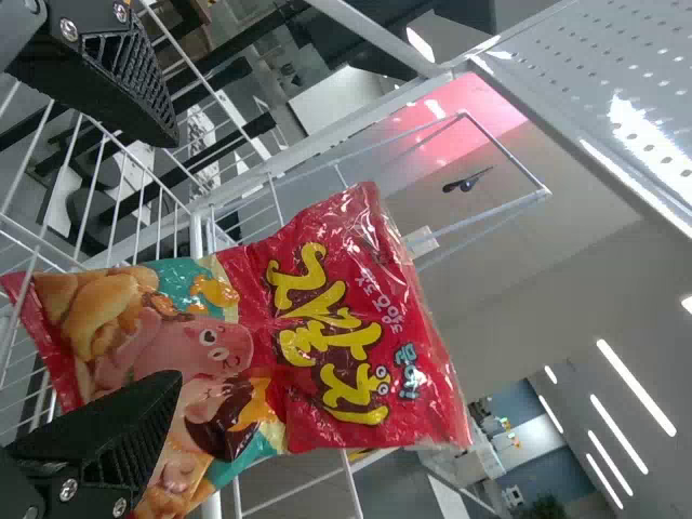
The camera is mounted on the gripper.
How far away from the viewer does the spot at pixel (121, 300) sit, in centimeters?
About 21.2cm
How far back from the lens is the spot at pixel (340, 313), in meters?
About 0.240m
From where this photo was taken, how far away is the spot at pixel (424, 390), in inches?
About 9.1in
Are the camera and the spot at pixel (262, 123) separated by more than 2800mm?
No
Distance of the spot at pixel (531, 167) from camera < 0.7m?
No
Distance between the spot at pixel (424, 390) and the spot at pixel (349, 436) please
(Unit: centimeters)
About 4.7cm
